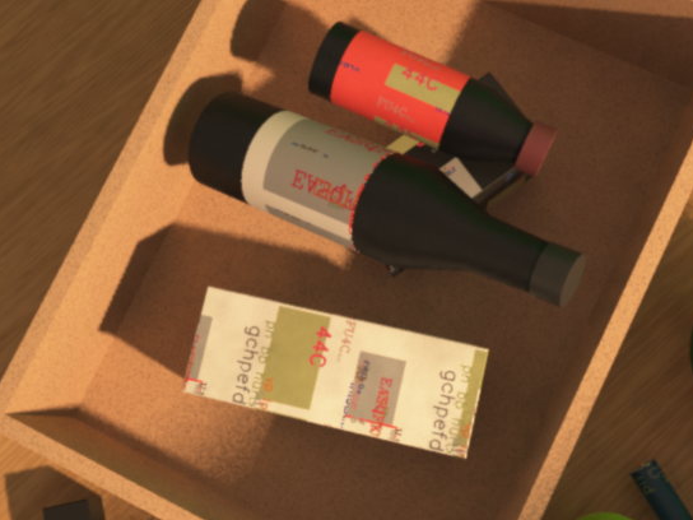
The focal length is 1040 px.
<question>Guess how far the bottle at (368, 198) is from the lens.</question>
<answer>0.554 m or so.</answer>
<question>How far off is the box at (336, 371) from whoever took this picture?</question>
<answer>The box at (336, 371) sits about 0.597 m away.</answer>
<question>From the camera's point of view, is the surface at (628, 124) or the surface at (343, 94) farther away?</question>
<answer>The more distant is the surface at (628, 124).</answer>
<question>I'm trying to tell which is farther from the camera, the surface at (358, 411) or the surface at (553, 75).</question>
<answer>the surface at (553, 75)</answer>
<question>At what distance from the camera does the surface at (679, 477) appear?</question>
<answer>Approximately 0.665 m.</answer>
